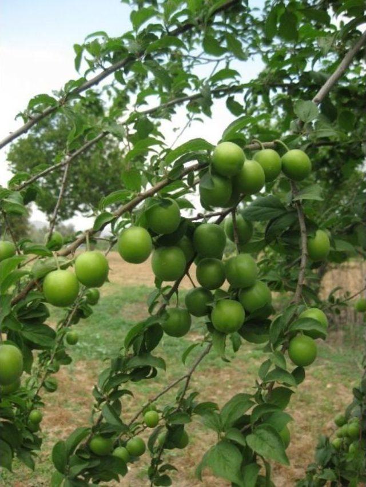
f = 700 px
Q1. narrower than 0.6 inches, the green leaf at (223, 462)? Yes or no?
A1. No.

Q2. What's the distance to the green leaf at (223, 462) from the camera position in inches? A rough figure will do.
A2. 25

